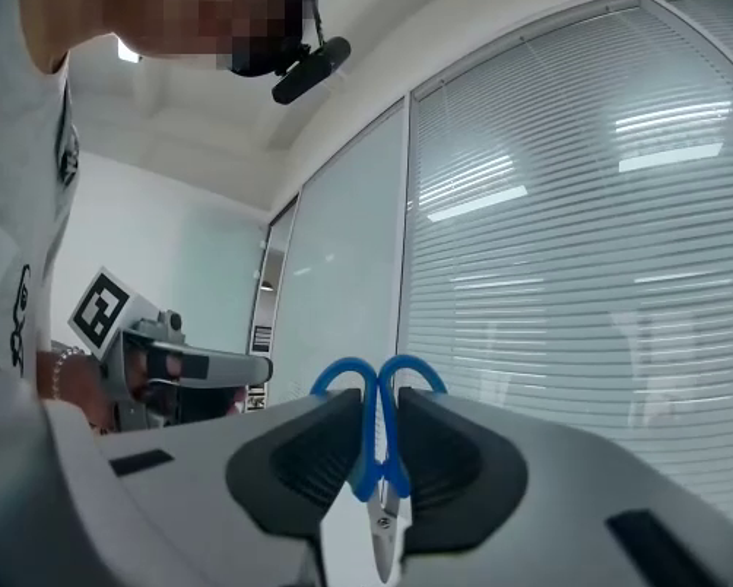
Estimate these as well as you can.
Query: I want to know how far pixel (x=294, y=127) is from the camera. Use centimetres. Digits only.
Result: 213
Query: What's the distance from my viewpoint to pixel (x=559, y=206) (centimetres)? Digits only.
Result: 35
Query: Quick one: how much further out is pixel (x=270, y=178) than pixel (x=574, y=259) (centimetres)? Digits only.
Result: 198
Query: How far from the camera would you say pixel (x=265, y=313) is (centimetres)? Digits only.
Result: 216
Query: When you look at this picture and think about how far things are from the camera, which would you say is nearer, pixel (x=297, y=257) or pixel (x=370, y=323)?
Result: pixel (x=370, y=323)
